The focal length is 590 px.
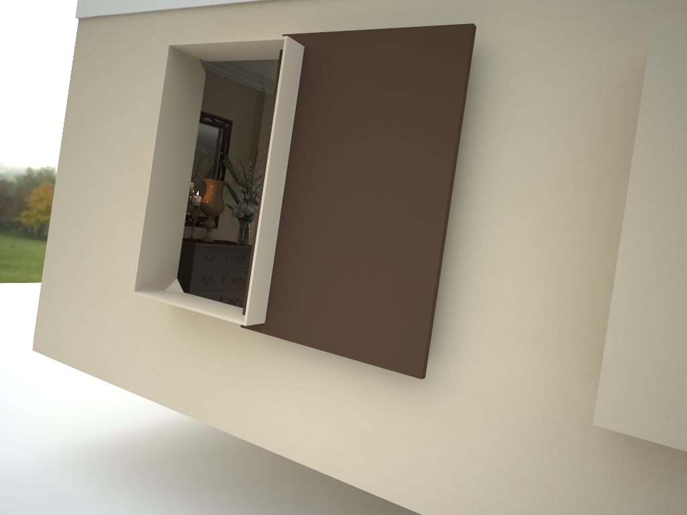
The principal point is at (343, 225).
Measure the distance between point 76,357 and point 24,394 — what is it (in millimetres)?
1869

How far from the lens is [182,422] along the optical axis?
5.09 meters

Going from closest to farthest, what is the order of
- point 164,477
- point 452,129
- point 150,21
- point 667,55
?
point 667,55 → point 452,129 → point 150,21 → point 164,477

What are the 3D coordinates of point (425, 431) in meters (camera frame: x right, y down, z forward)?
(0.35, 0.88, 2.55)

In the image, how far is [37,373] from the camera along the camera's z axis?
5.82 meters

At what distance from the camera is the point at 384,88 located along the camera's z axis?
2624mm

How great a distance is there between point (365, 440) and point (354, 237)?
926 mm

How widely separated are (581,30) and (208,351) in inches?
94.1

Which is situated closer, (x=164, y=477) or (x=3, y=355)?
(x=164, y=477)

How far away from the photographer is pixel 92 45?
3982 mm

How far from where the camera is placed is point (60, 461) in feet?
13.4

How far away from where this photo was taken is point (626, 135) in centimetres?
222

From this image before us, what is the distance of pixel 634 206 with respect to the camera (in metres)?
1.93

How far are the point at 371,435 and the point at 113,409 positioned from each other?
11.0ft

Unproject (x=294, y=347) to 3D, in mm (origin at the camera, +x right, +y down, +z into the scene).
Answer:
(-241, 604, 2939)

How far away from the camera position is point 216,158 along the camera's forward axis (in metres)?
5.33

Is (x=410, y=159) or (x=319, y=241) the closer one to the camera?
(x=410, y=159)

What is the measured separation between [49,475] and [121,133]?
227 cm

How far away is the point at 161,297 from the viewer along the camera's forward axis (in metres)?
3.12

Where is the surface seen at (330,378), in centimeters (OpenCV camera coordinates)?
(-6, 73, 282)

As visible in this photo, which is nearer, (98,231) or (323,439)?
(323,439)

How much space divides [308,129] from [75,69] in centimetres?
217

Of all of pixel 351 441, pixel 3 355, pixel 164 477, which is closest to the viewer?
pixel 351 441
